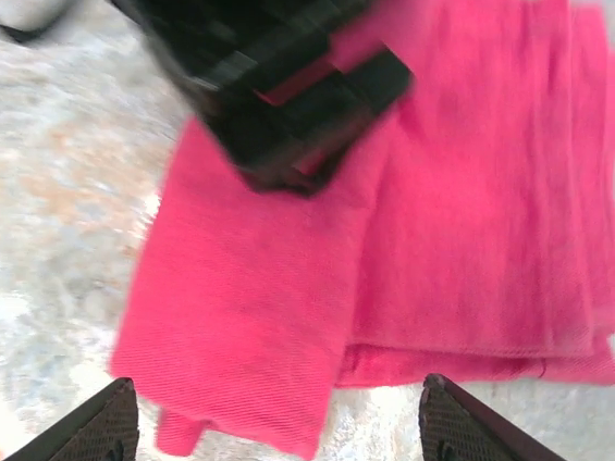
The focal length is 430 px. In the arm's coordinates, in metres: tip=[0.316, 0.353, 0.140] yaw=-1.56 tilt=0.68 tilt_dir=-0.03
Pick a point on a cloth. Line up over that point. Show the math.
Cloth: pixel (454, 253)
Going straight down, the gripper lands at: (271, 372)
Error right in the image ≈ 0.100 m
Error up in the image ≈ 0.058 m
Image right, in the arm's axes = (cos(yaw), sin(yaw)) = (cos(-1.56), sin(-1.56)) = (0.011, -1.000)
Image up, in the arm's axes = (-sin(yaw), cos(yaw)) = (1.000, 0.011)
Move = error right × image right + error up × image up = 0.100 × (0.011, -1.000) + 0.058 × (1.000, 0.011) = (0.059, -0.099) m
Target = tip + move = (0.316, 0.353) + (0.059, -0.099) = (0.375, 0.254) m
Distance to move = √(0.059² + (-0.099)²) = 0.115 m
Already lined up (within 0.02 m)? 0.115 ≥ 0.02, so no
